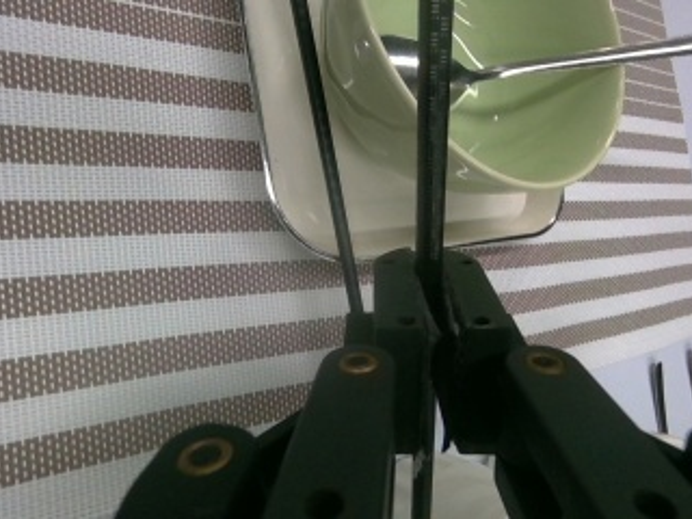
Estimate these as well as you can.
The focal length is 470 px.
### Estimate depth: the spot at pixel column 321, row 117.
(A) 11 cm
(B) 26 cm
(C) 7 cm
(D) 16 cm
D

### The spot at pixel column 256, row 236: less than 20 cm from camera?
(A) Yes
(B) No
A

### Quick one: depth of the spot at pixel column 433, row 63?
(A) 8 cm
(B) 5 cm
A

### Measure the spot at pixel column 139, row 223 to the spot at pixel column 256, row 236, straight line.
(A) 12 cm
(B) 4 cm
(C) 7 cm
B

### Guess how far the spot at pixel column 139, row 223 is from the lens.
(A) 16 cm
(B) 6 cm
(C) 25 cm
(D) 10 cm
A

